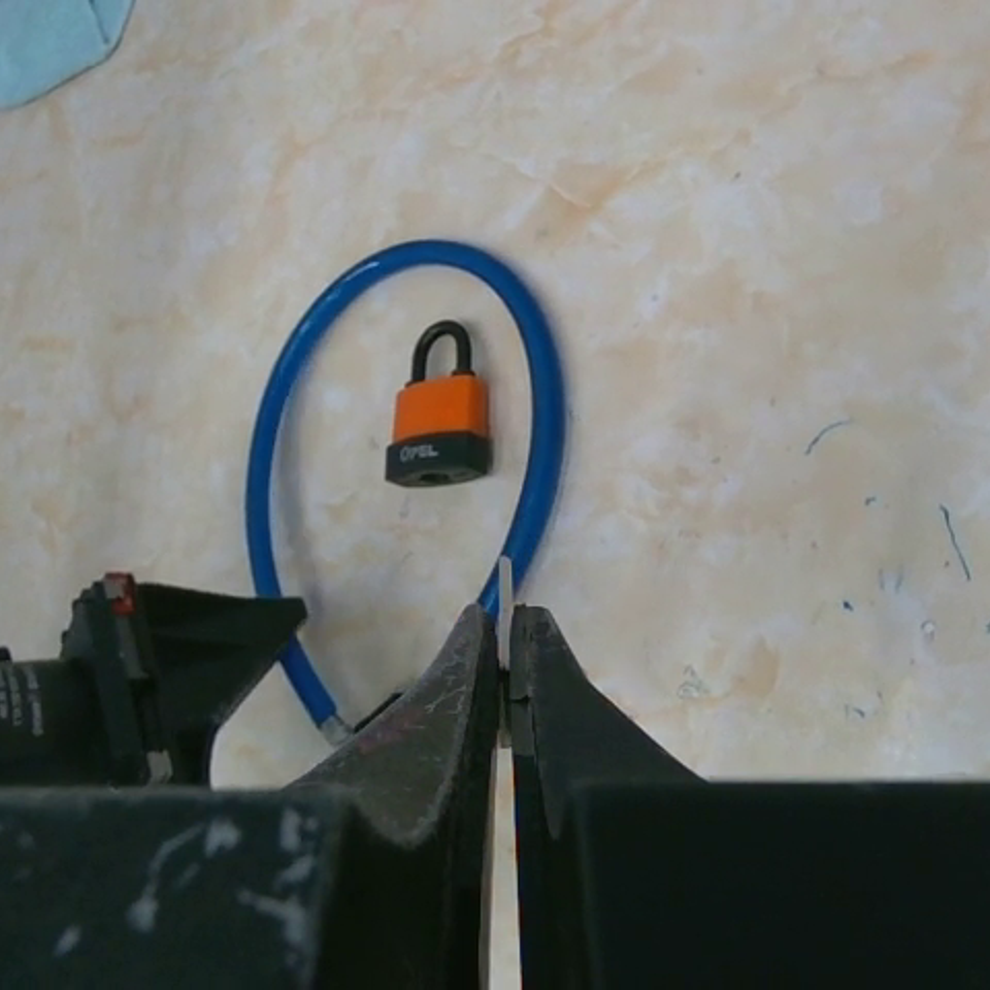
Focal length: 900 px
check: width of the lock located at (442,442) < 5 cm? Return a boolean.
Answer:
True
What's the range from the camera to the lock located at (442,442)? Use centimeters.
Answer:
About 36.8 cm.
